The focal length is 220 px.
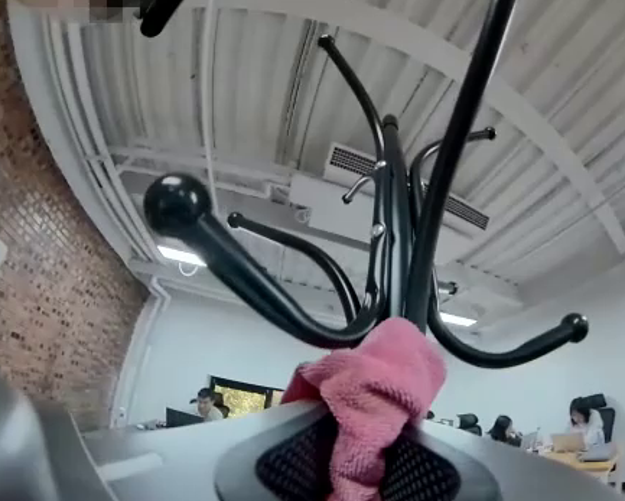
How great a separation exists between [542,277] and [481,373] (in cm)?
187.2

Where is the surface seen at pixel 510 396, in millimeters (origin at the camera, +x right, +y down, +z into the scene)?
(2752, 2017, 1840)

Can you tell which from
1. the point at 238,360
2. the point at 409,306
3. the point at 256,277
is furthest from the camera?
the point at 238,360

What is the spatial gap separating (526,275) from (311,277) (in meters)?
3.250

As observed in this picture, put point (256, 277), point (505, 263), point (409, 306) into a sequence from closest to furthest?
point (256, 277) → point (409, 306) → point (505, 263)

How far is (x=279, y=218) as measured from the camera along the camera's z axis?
7.059 ft

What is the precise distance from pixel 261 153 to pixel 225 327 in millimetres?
2611

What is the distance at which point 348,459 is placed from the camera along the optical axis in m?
0.065

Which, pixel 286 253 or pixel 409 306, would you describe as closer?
pixel 409 306

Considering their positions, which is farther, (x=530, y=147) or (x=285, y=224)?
(x=285, y=224)

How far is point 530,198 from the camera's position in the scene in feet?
4.594

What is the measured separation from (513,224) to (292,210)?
7.509ft

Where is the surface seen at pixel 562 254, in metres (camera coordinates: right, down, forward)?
(3.054, -0.109, 1.654)

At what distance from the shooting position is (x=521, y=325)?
2.119 m

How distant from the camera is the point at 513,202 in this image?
151.5 cm

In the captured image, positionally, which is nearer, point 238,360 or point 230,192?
point 230,192

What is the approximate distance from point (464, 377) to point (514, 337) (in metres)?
1.295

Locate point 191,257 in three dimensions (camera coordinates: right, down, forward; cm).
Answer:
(-126.0, 4.4, 223.1)

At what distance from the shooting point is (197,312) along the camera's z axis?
3335mm

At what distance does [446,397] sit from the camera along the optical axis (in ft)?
9.946

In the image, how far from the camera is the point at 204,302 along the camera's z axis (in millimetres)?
3442

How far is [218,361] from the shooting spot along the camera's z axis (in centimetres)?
299.9

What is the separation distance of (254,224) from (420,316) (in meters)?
0.201
